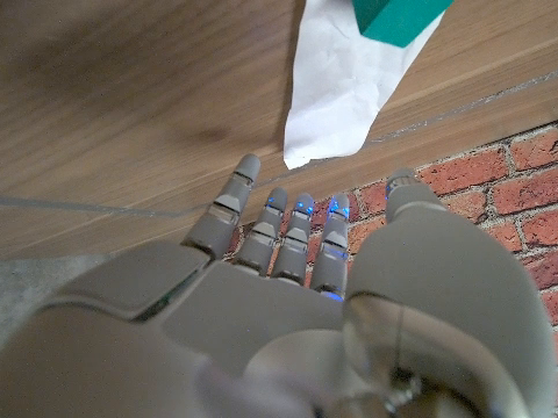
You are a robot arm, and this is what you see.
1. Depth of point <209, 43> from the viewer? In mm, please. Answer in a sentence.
The z-distance from the camera to point <209, 43> is 126 millimeters.
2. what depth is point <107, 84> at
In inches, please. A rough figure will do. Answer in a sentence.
Relative to the camera, point <107, 84> sits at a depth of 5 inches.
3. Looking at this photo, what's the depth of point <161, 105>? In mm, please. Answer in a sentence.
Point <161, 105> appears at a camera distance of 159 millimeters.
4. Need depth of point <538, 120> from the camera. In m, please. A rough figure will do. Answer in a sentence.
The range from the camera to point <538, 120> is 0.40 meters.
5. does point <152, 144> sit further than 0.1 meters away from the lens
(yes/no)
Yes.
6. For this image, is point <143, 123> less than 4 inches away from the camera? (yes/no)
No.
